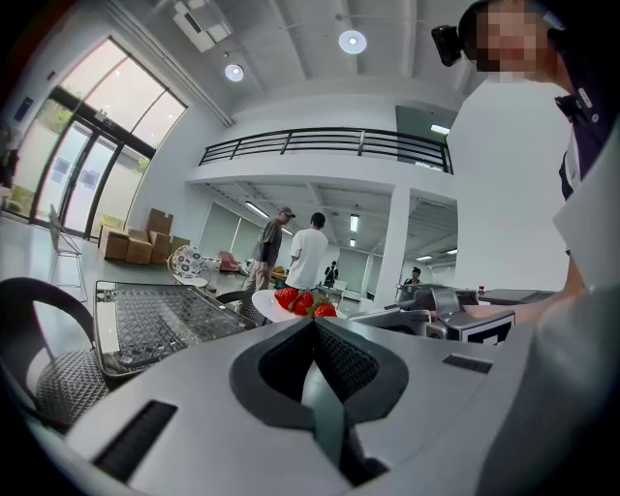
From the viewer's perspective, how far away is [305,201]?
11.630 feet

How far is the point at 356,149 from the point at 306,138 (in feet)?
3.307

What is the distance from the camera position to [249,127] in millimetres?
2965

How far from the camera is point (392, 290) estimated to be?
1525 millimetres

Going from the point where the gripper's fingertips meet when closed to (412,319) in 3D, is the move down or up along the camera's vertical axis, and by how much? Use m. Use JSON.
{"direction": "down", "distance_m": 0.035}

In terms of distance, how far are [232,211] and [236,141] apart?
8.115 feet

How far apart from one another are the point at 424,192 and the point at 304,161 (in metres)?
1.816

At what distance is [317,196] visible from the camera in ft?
9.115

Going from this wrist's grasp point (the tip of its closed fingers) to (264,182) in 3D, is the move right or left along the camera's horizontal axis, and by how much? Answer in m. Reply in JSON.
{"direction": "left", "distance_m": 1.059}

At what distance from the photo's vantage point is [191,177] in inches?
115.50

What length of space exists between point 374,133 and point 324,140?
35.51 inches

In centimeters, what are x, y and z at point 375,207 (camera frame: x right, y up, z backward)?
(135.3, 85.5, -293.9)

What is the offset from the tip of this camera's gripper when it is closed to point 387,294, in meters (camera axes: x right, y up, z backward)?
(0.861, -0.492, -1.420)

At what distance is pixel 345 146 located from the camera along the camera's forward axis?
2.180 metres

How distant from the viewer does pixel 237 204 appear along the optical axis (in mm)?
4881

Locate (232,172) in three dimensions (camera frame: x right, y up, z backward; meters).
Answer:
(-1.571, 1.485, -2.516)

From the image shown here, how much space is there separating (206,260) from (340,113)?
17.122 ft

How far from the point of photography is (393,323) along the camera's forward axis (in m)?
0.156

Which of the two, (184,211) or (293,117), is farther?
(184,211)

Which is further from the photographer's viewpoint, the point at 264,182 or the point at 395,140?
the point at 264,182

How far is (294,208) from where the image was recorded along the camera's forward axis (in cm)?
404.2

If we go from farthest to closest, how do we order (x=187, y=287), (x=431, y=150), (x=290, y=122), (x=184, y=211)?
1. (x=184, y=211)
2. (x=290, y=122)
3. (x=431, y=150)
4. (x=187, y=287)

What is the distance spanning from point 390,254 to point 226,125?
5429mm

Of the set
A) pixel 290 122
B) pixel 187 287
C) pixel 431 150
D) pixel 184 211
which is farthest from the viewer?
pixel 184 211

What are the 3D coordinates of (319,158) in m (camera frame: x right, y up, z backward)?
(0.107, 1.377, -2.050)

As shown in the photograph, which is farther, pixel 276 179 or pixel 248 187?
pixel 248 187

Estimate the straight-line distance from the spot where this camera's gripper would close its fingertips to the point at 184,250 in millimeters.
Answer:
1883
